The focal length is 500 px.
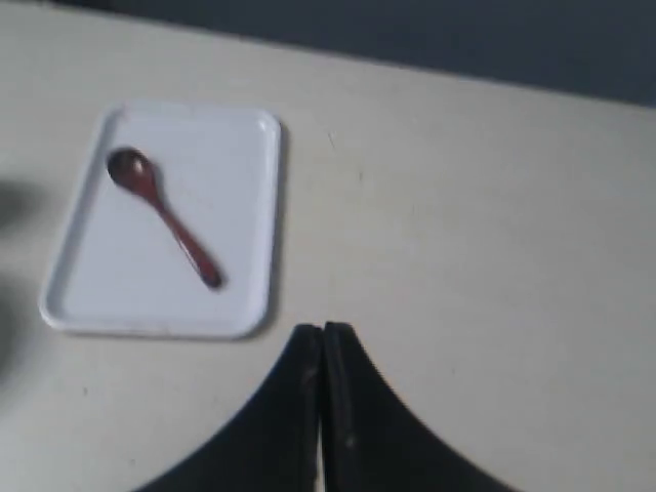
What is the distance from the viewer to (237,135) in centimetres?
57.1

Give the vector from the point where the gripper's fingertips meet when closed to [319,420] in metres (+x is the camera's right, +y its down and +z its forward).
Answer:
(-0.001, 0.001, -0.034)

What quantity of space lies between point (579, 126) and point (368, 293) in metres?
0.349

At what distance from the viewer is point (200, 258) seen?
18.59 inches

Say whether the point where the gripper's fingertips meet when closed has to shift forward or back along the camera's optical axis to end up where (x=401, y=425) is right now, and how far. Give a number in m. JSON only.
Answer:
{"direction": "back", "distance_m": 0.045}

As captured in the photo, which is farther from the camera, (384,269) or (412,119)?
(412,119)

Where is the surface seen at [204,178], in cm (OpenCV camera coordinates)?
(-12.9, -4.8, 53.5)

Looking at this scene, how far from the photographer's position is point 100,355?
42.6 cm

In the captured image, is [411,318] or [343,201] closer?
[411,318]

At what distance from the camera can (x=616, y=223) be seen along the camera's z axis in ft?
1.749

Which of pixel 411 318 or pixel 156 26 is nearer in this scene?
pixel 411 318

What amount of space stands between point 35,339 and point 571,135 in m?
0.597

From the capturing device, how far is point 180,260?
47.9cm

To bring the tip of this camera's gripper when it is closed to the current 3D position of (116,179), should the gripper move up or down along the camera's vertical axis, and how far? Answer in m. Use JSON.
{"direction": "up", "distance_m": 0.078}

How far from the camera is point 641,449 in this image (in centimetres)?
40.6

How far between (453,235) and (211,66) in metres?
0.364

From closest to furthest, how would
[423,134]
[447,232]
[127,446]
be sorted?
[127,446]
[447,232]
[423,134]

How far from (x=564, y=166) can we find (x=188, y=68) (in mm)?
461

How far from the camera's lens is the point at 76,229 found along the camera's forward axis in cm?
48.8

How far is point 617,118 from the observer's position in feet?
2.043

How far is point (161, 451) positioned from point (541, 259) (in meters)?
0.383

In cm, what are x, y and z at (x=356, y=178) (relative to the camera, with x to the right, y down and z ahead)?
(3.2, -5.0, 54.8)

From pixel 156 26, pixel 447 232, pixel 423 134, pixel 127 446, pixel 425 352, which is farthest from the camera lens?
pixel 156 26

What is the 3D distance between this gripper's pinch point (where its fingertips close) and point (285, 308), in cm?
34.5

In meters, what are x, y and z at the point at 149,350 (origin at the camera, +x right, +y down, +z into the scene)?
(-0.150, 0.106, 0.430)

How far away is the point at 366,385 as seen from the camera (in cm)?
8.7

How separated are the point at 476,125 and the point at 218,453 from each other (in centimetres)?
58.8
